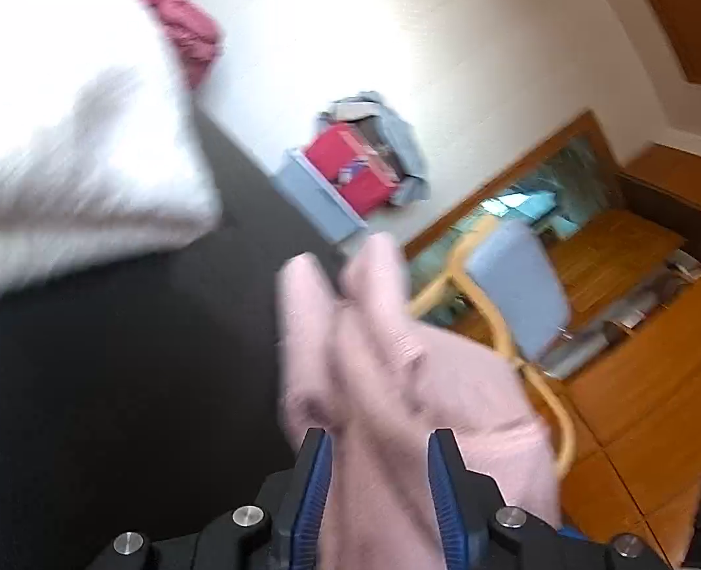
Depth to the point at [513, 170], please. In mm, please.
approx. 2531 mm
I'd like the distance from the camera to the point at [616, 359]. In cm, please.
approx. 153.0 cm
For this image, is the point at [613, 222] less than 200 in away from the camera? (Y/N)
Y
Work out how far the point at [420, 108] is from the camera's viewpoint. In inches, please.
approx. 91.8 in
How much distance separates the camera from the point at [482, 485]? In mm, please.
approx. 85 mm
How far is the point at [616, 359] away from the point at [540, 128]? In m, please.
approx. 1.679 m
